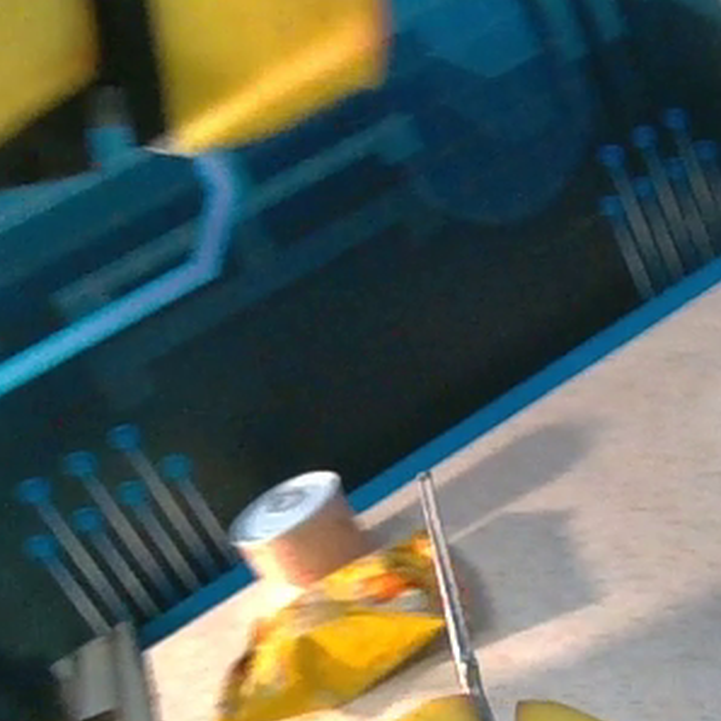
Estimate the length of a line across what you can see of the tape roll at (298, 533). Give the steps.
True size ~ 7.1 cm
Edges: (248, 560), (347, 505)
Size in pixels = sqrt((347 - 248)**2 + (560 - 505)**2) = 113 px
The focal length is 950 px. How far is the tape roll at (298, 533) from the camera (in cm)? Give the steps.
Depth = focal length * true size / size in pixels = 950 * 7.1 / 113 = 59.7 cm
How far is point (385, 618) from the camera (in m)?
0.492
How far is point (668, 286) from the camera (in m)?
0.884
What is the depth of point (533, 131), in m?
0.800
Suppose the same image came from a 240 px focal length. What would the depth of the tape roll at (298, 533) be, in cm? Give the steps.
Depth = focal length * true size / size in pixels = 240 * 7.1 / 113 = 15.1 cm
